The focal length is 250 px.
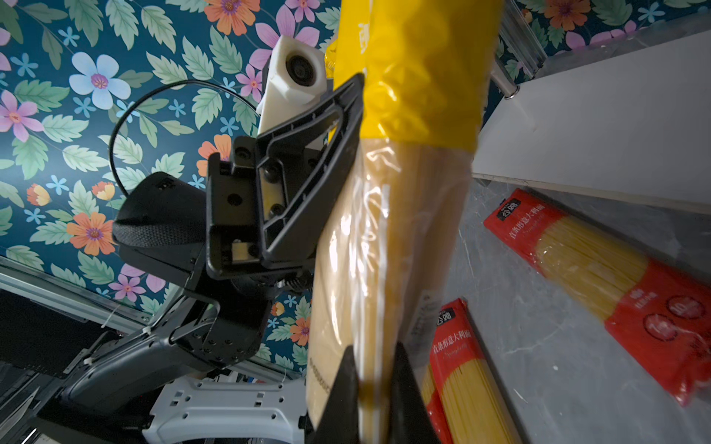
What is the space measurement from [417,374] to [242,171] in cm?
12.5

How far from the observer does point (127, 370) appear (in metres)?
0.23

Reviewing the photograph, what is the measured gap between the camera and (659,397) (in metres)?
0.22

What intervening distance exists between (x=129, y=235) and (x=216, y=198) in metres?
0.09

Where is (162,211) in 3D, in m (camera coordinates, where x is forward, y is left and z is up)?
(0.170, 0.145, 0.002)

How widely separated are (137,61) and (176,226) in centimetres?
48.7

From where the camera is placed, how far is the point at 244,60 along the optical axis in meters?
0.49

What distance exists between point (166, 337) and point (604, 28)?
0.81 meters

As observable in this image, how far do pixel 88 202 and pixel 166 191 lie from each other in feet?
1.69

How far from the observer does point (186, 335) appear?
0.21 metres

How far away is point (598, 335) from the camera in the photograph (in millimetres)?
267

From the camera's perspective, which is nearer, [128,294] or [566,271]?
[566,271]

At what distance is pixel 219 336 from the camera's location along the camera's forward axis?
204mm

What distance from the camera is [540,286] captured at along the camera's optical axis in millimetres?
339

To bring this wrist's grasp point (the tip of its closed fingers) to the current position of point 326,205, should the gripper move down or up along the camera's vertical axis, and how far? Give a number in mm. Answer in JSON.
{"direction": "up", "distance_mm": 54}

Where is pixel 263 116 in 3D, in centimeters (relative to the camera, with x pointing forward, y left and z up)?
(17.3, 7.6, 6.4)

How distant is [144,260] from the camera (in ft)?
0.59

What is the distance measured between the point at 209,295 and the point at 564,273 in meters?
0.38

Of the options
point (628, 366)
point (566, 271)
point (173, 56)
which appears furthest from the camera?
point (173, 56)

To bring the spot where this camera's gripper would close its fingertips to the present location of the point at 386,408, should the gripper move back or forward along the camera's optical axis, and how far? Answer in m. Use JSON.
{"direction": "back", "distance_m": 0.023}

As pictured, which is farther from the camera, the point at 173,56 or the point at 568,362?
the point at 173,56

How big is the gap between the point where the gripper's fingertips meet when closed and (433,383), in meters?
0.33

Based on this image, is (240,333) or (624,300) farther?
(624,300)

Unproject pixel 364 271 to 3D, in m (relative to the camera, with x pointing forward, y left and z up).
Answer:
(0.079, 0.002, -0.017)

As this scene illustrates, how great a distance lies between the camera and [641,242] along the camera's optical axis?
27.9 centimetres

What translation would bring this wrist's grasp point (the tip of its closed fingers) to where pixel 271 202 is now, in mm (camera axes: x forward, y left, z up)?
(26, 48, 56)

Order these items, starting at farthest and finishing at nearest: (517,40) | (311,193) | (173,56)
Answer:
(517,40) > (173,56) > (311,193)
